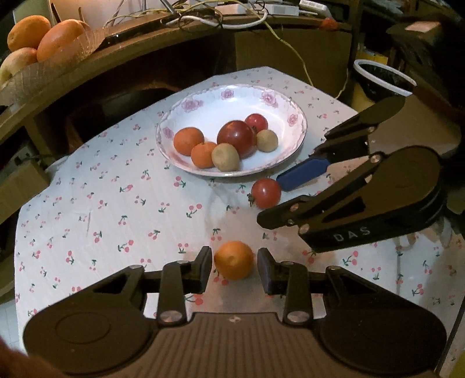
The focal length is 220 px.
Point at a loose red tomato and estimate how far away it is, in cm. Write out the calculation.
Position in the image: (266, 193)
Edge pixels: (252, 199), (280, 187)
Size in the image = √((280 − 252)² + (199 − 187)²) = 30 px
Real size ≈ 2.9 cm
Depth = focal length × real size / size in the image = 220 × 2.9 / 30 = 21.3 cm
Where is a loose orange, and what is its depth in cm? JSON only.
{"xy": [234, 259], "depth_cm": 15.1}
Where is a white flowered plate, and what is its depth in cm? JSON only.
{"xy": [290, 116], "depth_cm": 25.5}
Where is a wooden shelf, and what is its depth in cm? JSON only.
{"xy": [116, 55], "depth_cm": 22.9}
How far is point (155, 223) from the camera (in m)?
0.206
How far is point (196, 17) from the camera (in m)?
0.276
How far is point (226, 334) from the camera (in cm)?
5.0
